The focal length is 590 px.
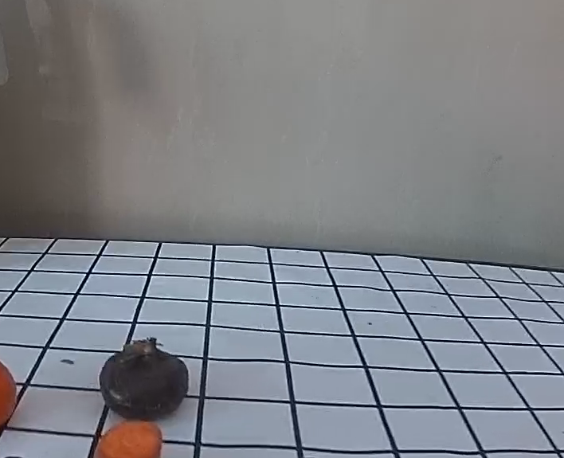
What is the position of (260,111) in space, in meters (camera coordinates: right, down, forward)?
(-0.017, -0.107, 0.541)

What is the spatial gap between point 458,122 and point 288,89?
16.6cm

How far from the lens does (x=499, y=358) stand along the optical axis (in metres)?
0.38

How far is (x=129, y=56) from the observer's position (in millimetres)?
517

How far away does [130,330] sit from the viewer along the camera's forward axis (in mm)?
364

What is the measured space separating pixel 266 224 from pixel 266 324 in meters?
0.19

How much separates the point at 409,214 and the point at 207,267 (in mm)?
215

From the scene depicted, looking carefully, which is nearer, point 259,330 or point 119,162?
point 259,330

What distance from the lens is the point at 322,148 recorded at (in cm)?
55.4

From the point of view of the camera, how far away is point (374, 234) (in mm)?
580

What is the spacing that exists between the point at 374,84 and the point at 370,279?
0.18m

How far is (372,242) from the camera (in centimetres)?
58.1

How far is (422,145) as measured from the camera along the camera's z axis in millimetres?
561

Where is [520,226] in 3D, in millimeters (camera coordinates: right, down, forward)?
(250, -10, 589)

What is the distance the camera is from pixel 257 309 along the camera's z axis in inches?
16.32

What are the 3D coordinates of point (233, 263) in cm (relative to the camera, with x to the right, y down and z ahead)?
(-4.0, 2.8, 49.4)

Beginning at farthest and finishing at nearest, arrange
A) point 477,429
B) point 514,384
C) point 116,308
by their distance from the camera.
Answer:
1. point 116,308
2. point 514,384
3. point 477,429

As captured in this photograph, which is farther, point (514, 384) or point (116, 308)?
point (116, 308)

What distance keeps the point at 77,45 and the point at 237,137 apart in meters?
0.17

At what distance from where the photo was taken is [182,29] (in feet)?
1.69

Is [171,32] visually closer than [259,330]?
No

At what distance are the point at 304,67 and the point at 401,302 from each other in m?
0.23

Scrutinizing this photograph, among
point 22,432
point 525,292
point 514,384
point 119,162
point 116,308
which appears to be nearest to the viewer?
point 22,432
